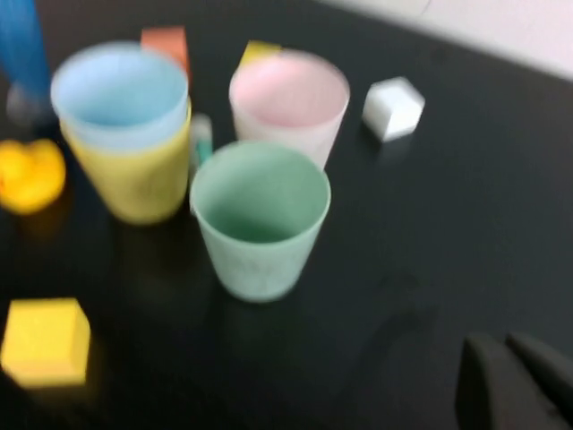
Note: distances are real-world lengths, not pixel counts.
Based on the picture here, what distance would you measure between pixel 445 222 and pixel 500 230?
0.04 m

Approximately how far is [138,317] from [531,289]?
0.879 ft

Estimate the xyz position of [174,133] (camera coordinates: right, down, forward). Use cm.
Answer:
(-6.5, -5.5, 33.5)

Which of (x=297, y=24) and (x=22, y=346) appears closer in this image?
(x=22, y=346)

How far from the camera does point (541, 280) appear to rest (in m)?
0.38

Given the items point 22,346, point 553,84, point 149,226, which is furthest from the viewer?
point 553,84

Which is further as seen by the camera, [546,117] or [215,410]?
[546,117]

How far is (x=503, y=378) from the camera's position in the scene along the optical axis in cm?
8.5

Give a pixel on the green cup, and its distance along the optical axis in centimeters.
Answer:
[260, 216], 38.2 centimeters

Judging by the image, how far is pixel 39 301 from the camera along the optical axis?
13.95 inches

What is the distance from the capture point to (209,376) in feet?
1.08

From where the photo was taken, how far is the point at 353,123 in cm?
48.4

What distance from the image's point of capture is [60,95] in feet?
1.08

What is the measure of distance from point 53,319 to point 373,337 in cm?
19.5

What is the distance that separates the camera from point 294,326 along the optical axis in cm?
35.3

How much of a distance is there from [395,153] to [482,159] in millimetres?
70

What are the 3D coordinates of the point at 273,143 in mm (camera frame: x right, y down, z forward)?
(-4, -49, 342)

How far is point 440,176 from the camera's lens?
1.433 feet
